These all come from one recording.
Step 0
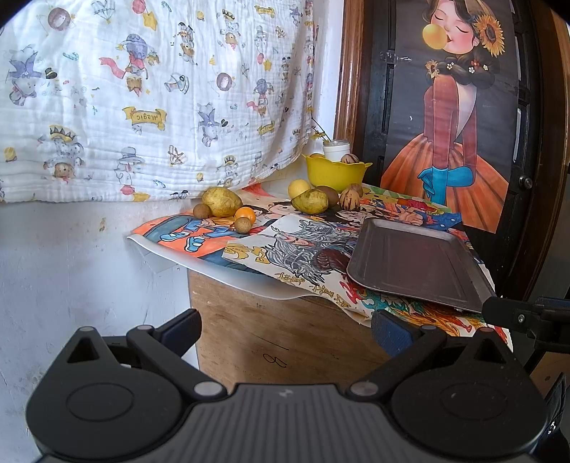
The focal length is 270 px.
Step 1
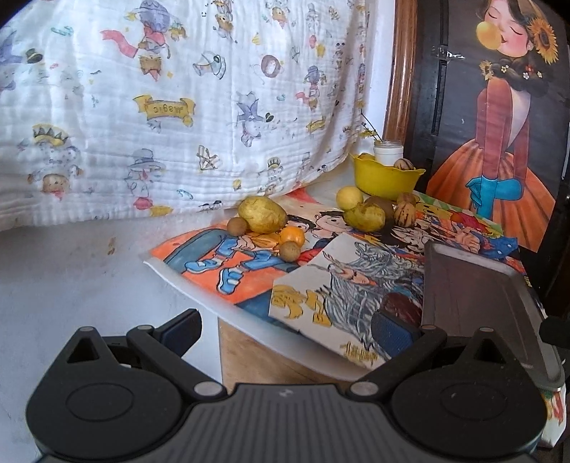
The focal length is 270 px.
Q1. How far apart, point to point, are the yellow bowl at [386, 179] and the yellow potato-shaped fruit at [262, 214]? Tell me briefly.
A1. Best guess: 39.6 centimeters.

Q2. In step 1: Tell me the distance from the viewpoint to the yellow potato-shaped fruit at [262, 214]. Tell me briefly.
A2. About 36.8 centimeters.

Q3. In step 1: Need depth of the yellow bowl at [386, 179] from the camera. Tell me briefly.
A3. The camera is 62.3 centimeters from the yellow bowl at [386, 179].

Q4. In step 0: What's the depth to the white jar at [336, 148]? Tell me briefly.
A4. Its depth is about 73.8 centimeters.

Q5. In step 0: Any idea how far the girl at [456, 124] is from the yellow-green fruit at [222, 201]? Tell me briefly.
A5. Around 101.2 centimeters.

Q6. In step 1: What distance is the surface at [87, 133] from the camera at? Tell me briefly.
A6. The surface at [87, 133] sits about 17.5 centimeters away.

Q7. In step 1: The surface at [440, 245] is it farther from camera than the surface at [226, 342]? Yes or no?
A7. no

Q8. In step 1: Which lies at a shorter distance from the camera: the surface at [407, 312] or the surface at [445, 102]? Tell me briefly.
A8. The surface at [407, 312], it seems.

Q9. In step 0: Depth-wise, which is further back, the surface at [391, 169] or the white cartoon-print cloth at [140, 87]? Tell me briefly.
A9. It would be the surface at [391, 169].

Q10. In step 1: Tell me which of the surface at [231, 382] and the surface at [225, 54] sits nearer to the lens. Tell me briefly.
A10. The surface at [225, 54] is nearer.

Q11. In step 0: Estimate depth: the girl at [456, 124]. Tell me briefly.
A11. I'd estimate 87.4 centimeters.

